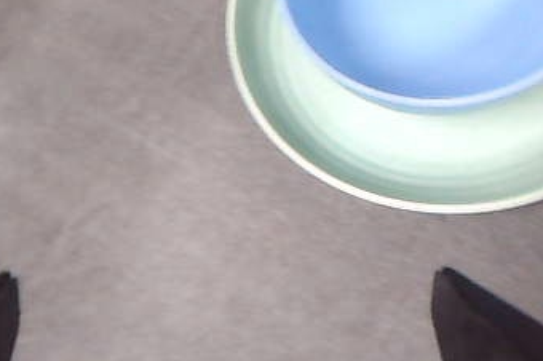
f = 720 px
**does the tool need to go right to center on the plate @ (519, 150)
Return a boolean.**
true

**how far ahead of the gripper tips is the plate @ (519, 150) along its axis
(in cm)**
18.3 cm

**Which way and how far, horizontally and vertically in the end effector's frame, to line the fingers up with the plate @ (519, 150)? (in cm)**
12.7 cm to the right; 5.4 cm down

